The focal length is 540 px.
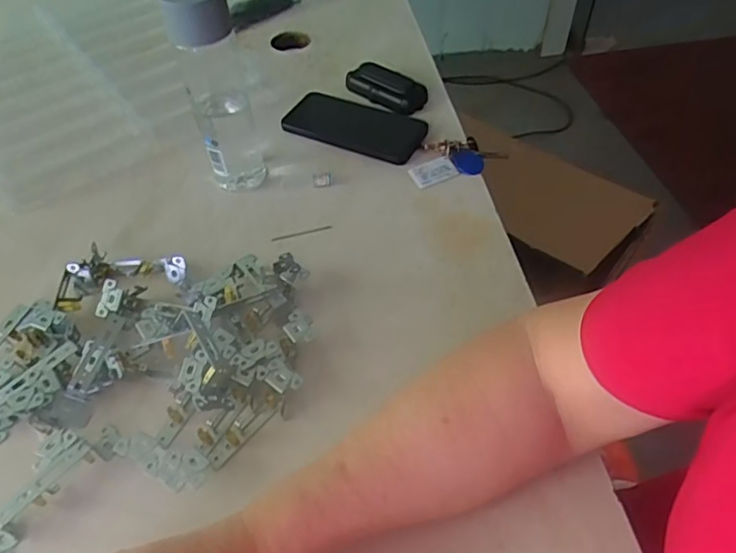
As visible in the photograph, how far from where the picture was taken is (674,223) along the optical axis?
1067 mm

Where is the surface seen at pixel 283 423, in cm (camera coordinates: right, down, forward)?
(-6.5, 11.3, 41.0)

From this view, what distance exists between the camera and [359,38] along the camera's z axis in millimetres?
820

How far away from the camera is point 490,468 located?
1.088 feet

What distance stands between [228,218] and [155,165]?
0.424ft

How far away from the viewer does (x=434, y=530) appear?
0.35 m

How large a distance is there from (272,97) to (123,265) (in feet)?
1.06

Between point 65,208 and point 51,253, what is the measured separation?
58 millimetres

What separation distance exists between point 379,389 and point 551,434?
130 millimetres

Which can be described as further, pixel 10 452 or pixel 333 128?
pixel 333 128

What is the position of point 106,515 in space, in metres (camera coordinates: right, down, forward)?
(-0.182, 0.165, 0.372)

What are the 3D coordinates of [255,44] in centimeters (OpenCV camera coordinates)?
(-15.8, -32.5, 75.3)

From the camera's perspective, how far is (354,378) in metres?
0.43

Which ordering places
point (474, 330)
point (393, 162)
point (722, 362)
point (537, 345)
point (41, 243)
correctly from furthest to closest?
point (393, 162), point (41, 243), point (474, 330), point (537, 345), point (722, 362)

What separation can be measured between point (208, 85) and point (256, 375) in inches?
10.94

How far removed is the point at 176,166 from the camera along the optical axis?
607 millimetres

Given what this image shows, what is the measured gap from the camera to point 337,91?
2.230 feet

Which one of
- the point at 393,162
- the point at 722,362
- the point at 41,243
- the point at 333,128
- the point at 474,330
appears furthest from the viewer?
the point at 333,128

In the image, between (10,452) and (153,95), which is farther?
(153,95)

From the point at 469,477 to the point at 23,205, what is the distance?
522 millimetres

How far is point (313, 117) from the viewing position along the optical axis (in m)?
0.70

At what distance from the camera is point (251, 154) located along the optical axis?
586mm

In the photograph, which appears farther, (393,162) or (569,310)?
(393,162)
